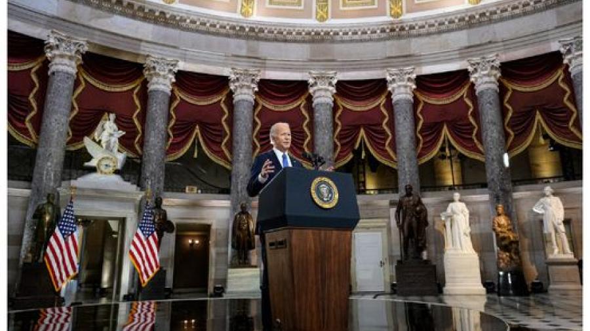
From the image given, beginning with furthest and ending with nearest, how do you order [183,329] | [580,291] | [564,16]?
[564,16], [580,291], [183,329]

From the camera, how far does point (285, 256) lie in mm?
3506

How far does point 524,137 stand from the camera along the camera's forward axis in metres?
14.0

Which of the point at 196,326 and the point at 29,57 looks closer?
the point at 196,326

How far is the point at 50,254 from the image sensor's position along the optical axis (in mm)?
8188

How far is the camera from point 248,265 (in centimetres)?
1284

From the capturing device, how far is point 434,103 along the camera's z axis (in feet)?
49.9

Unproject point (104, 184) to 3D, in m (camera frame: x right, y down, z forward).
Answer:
(-5.35, 0.54, 12.12)

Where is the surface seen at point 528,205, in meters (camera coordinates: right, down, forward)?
(7.37, 1.28, 13.65)

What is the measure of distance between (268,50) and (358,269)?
8.31m

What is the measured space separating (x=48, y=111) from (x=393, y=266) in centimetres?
1151

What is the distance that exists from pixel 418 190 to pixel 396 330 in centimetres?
996

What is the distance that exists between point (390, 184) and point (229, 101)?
8811 millimetres

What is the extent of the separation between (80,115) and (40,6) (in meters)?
3.32

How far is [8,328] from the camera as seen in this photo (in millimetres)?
5039

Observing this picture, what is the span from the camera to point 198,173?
722 inches

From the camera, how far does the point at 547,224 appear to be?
1204 centimetres

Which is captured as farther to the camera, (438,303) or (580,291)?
(580,291)

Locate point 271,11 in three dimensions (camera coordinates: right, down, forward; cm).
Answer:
(-86, -569, 1591)

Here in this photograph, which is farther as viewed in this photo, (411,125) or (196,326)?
(411,125)

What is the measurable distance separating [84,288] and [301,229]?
1524 cm

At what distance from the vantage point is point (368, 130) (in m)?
15.2

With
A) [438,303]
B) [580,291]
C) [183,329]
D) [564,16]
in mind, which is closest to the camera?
[183,329]
